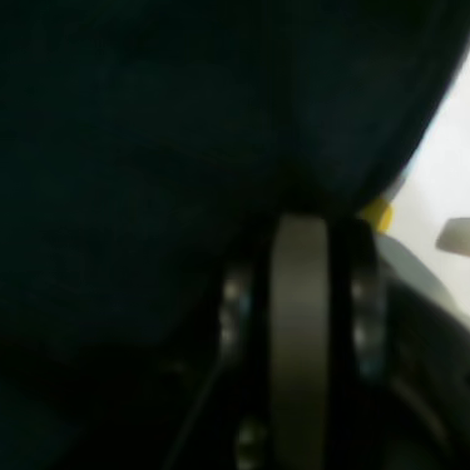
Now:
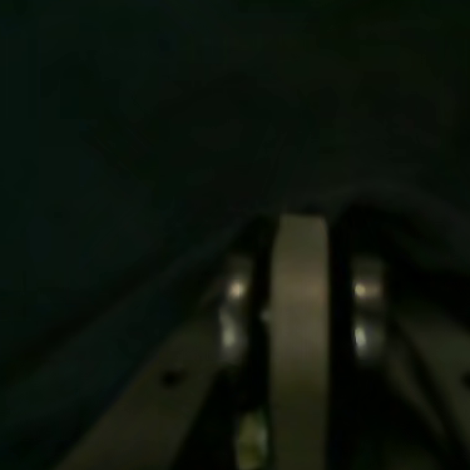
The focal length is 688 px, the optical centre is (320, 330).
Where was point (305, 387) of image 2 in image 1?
moved
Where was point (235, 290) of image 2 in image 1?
on the gripper
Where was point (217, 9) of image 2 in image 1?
out of view
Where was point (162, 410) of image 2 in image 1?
on the gripper
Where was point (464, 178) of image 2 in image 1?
out of view
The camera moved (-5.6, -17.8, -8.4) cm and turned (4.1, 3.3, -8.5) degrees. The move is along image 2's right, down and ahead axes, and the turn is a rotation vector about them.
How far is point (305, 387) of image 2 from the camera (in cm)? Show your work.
Match in image 1: it moved, so can't triangulate
Depth by eye: about 9.2 cm
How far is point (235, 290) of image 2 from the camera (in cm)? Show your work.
Match in image 1: it moves with the camera, so can't triangulate
Depth by eye: about 9.6 cm
